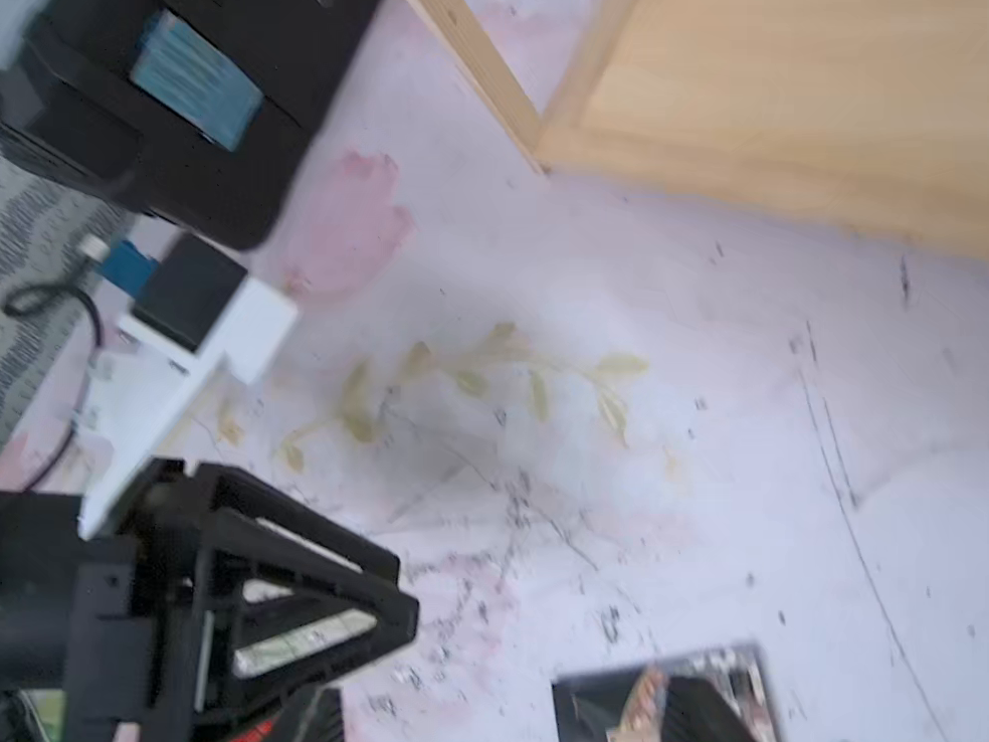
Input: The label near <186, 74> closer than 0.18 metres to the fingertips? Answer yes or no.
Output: No.
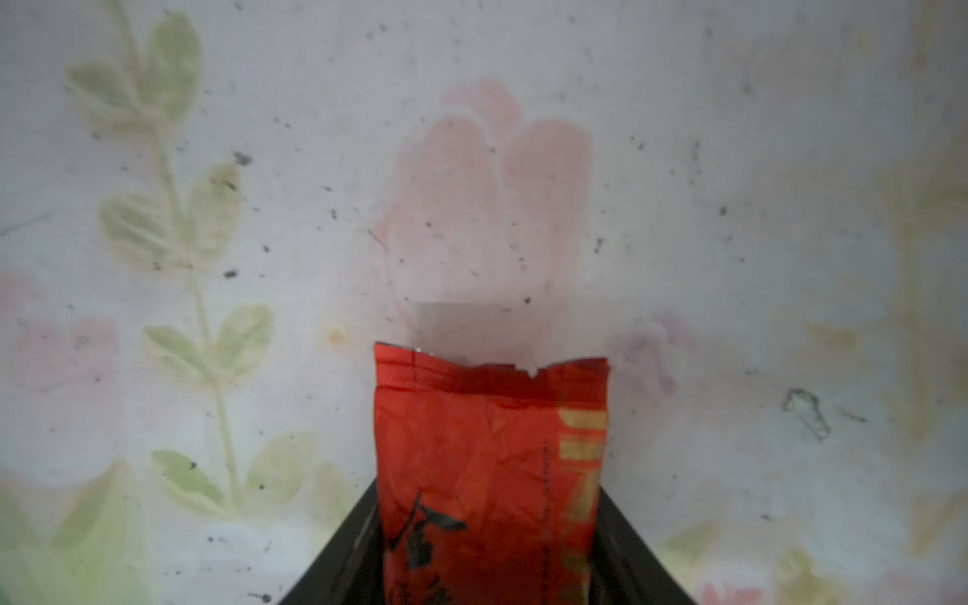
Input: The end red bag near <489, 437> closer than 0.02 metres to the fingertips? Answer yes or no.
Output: No.
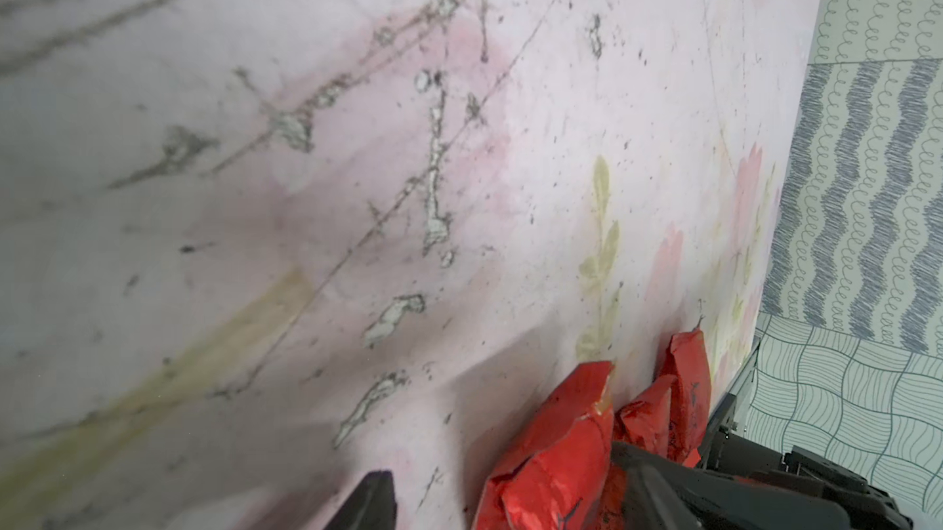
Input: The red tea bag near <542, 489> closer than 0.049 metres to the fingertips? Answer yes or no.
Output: Yes.
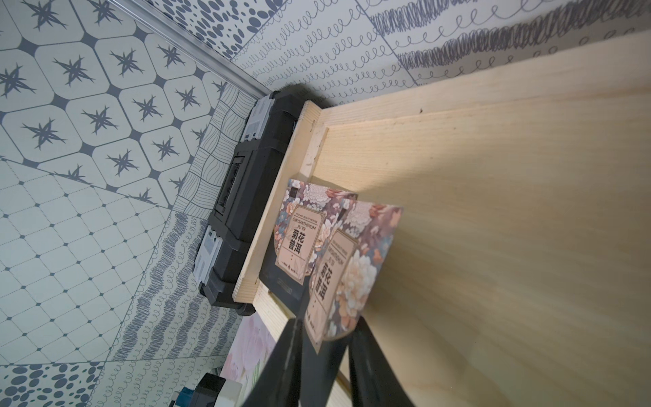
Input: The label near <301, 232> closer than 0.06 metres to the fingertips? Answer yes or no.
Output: No.
